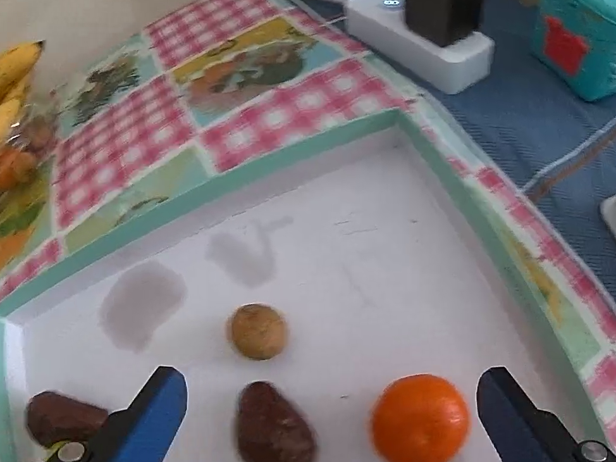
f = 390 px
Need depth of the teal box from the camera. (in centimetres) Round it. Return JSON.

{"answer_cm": 17}

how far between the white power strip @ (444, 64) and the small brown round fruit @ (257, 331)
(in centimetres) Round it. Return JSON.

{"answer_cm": 20}

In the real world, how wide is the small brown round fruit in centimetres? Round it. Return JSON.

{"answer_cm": 3}

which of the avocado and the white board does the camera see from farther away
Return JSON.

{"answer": "white board"}

